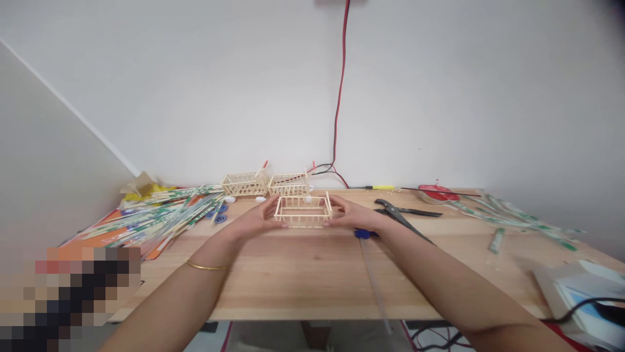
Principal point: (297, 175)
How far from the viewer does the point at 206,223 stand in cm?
41.7

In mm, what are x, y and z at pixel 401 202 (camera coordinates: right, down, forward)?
(323, 109, 479)

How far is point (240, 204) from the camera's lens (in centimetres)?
49.3

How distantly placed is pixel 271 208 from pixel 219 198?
0.199m

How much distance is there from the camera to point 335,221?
32.0 cm

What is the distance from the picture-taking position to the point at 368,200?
0.495 m

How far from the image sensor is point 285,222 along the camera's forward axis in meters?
0.342

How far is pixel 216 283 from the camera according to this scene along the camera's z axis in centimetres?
25.8

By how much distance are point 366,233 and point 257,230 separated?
9.77 inches

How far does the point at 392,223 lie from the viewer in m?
0.294

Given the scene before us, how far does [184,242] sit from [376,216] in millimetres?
441

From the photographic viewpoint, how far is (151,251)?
33.2 centimetres

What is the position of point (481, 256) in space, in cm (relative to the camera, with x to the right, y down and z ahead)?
(39.4, 22.6, 32.8)

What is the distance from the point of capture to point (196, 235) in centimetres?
38.6

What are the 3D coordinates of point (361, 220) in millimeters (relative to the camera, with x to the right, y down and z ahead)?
(128, 116, 306)
